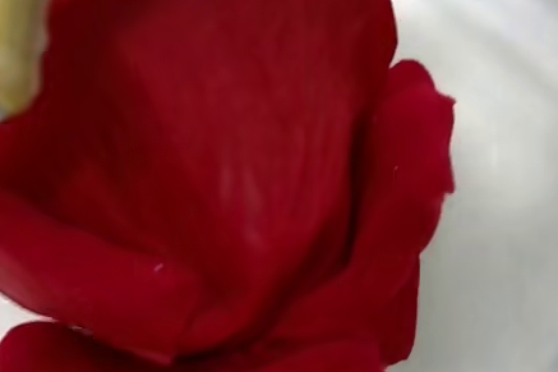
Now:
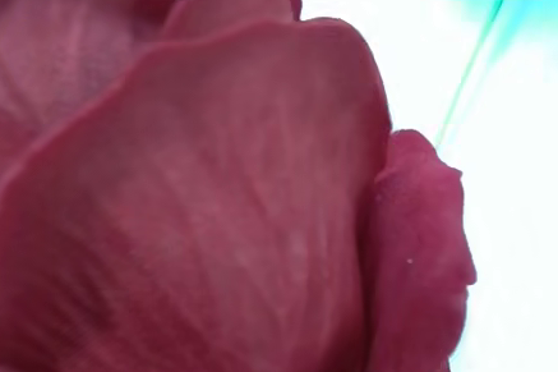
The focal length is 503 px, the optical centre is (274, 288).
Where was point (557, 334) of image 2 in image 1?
[488, 188]
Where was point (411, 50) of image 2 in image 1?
out of view
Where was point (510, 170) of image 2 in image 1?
out of view
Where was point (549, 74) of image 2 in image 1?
out of view
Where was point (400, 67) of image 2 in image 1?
out of view
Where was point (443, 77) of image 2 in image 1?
out of view
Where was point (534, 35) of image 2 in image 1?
out of view
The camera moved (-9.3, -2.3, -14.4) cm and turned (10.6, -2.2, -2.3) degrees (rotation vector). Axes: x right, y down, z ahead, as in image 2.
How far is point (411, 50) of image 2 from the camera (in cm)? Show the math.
Match in image 1: out of view, so can't triangulate
Depth by eye ≈ 25.7 cm
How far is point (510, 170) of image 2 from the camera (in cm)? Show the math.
Match in image 1: out of view, so can't triangulate
Depth by eye ≈ 25.8 cm
